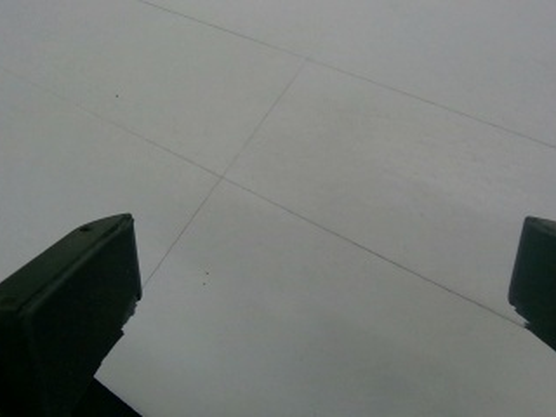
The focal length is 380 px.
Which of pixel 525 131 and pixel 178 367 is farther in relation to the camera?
pixel 525 131

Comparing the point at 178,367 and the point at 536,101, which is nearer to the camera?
the point at 178,367

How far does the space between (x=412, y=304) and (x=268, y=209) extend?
81 millimetres

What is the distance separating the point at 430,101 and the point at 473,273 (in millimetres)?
97

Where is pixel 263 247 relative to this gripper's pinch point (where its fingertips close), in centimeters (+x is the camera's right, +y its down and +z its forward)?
(-1.9, 1.0, 7.1)

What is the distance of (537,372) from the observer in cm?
14.7

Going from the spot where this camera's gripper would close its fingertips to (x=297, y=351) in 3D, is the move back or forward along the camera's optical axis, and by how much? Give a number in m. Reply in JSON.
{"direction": "forward", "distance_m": 0.049}

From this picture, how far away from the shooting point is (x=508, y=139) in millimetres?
190

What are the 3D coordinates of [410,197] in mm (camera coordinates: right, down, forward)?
(65, -6, 184)

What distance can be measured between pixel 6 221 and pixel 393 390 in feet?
0.698

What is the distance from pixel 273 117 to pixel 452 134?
0.097 meters

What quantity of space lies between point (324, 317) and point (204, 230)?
7.3 cm

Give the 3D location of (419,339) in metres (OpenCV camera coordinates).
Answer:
(0.060, 0.055, 0.157)

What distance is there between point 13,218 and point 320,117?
17.7 cm

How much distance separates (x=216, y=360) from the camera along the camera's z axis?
0.538 feet

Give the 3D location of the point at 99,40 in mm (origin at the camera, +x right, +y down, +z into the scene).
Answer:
(-121, -114, 258)

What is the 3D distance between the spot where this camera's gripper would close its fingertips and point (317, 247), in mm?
68

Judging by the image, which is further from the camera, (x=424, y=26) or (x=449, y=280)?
(x=424, y=26)

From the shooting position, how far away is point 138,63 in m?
0.244

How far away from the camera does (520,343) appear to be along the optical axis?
5.98 inches

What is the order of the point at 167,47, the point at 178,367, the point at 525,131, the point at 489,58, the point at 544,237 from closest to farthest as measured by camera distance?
the point at 544,237, the point at 178,367, the point at 525,131, the point at 489,58, the point at 167,47

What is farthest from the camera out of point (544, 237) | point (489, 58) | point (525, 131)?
point (489, 58)

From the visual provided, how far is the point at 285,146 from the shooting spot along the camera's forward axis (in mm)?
205

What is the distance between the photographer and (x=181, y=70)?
237 mm

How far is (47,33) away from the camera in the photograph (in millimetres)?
267

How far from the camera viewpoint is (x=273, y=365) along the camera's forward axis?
16.0 cm

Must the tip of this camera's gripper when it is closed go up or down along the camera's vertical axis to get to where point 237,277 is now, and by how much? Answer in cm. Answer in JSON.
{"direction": "down", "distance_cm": 2.4}
